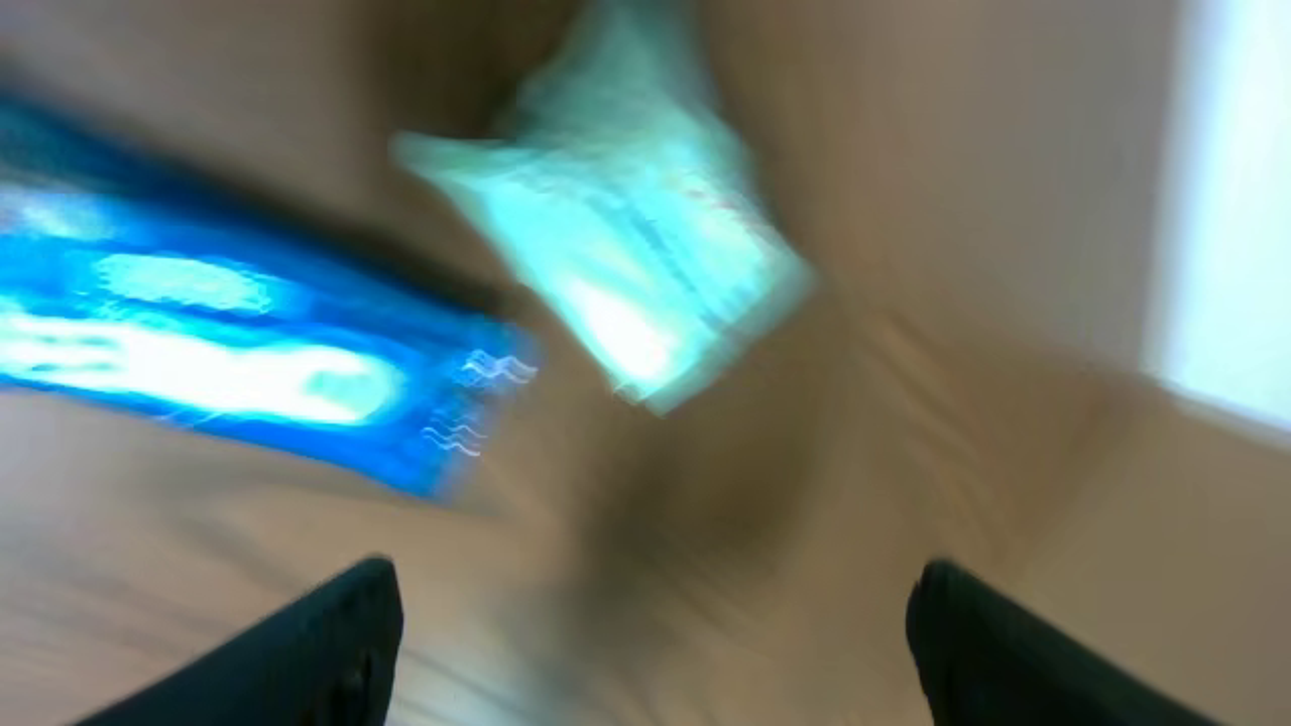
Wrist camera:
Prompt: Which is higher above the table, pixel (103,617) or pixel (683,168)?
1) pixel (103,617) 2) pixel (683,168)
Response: 2) pixel (683,168)

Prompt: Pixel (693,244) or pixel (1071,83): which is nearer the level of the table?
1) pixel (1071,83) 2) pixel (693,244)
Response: 1) pixel (1071,83)

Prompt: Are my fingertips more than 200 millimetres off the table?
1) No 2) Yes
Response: 1) No

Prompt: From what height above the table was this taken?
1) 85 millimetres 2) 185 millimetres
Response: 2) 185 millimetres

